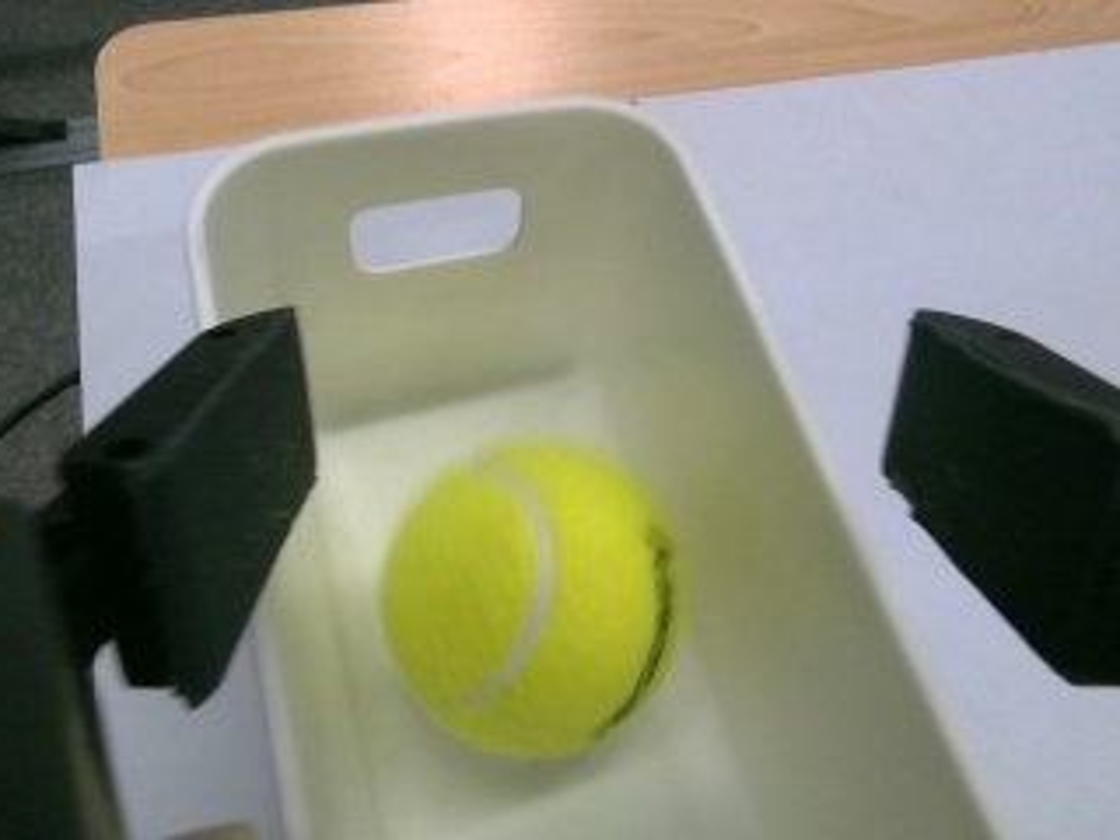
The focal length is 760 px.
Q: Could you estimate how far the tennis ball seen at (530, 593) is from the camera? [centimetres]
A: approx. 14.5 centimetres
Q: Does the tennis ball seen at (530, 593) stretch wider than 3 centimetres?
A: yes
